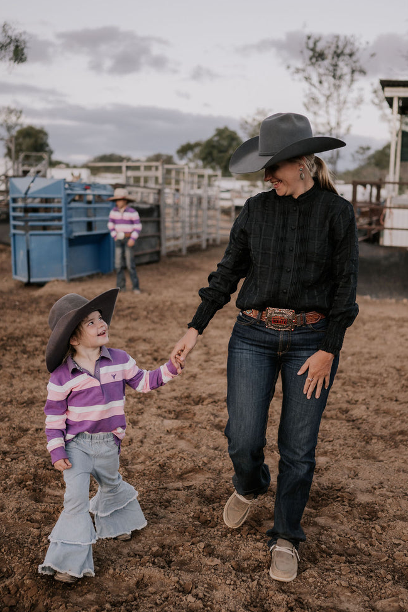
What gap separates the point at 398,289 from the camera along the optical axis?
10062 millimetres

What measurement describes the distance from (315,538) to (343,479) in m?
0.70

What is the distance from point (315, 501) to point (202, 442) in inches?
37.4

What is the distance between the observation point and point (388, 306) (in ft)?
30.0

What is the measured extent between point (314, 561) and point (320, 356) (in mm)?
976

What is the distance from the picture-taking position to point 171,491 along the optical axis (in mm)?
3226

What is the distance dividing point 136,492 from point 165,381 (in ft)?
1.90

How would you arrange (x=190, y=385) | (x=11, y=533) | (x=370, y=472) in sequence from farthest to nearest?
1. (x=190, y=385)
2. (x=370, y=472)
3. (x=11, y=533)

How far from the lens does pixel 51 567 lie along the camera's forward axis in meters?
2.35

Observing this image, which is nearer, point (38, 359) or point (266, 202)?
point (266, 202)

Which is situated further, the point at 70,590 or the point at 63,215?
the point at 63,215

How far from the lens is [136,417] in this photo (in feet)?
14.0

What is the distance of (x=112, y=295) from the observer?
2.52 meters

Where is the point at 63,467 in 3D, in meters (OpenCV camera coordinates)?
(-0.55, 0.64, 2.32)

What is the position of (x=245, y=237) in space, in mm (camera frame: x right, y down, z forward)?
(174, -289, 2492)

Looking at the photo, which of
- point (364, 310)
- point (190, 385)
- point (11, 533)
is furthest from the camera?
point (364, 310)

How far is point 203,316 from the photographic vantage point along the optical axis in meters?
2.59

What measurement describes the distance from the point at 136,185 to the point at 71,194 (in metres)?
2.86

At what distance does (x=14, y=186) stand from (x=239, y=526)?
911 centimetres

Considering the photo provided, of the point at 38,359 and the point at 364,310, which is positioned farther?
the point at 364,310

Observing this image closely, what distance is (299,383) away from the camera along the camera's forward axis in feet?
7.73

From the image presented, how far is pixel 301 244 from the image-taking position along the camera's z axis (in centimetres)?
232

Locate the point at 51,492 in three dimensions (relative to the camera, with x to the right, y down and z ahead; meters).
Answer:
(-0.81, 0.99, 3.14)
